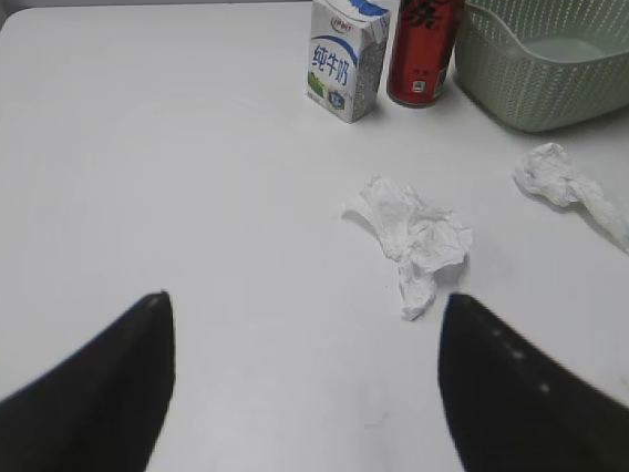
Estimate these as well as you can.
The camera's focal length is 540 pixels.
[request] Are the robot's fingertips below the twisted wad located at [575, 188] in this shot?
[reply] Yes.
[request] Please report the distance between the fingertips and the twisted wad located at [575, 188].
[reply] 15.9 inches.
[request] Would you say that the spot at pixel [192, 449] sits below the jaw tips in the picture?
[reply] Yes.
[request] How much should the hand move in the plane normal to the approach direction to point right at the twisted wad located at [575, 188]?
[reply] Right: 8.9 inches; down: 3.3 inches.
